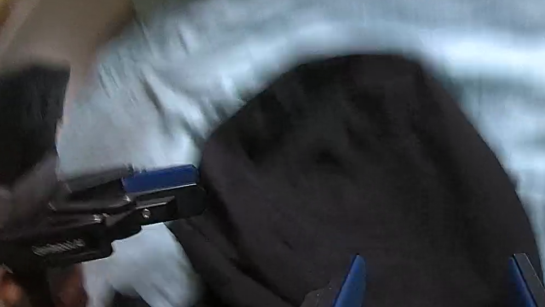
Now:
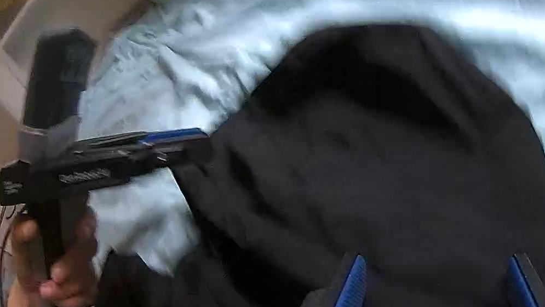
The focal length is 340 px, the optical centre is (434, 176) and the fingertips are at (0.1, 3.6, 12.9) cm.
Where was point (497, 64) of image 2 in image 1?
[488, 102]
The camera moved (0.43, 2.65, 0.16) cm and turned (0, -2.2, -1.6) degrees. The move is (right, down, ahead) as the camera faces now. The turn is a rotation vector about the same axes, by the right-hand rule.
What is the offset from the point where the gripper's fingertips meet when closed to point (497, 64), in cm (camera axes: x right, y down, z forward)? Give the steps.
Match in image 1: (488, 102)
Lens distortion: too large to triangulate
Estimated depth ≈ 21.5 cm
Right of the camera ≈ 4.2 cm
Down from the camera ≈ -7.4 cm
Offset = (right, down, depth) - fingertips = (4.2, -7.4, 21.5) - (0.1, 3.6, 12.9) = (4.1, -11.0, 8.6) cm
Between the fingers? no
